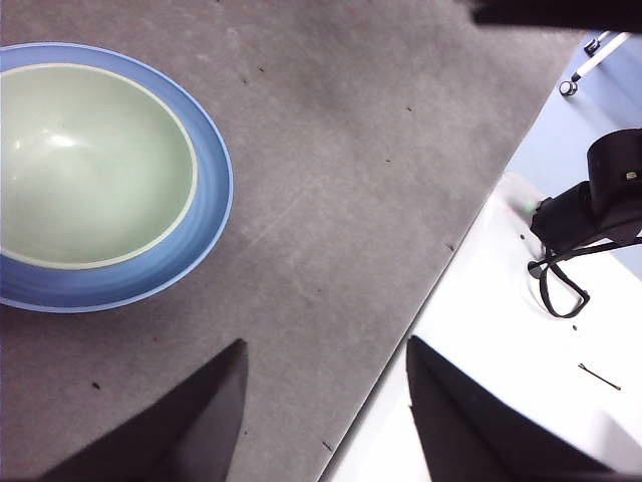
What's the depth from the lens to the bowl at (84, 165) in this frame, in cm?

~31.3 centimeters.

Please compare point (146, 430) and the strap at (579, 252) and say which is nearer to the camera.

Point (146, 430).

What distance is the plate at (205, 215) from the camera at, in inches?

~12.3 inches.

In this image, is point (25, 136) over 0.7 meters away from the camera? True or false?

False.

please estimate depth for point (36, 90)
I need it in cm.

~28.1 centimeters.

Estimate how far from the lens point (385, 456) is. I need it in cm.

~34.2 centimeters.

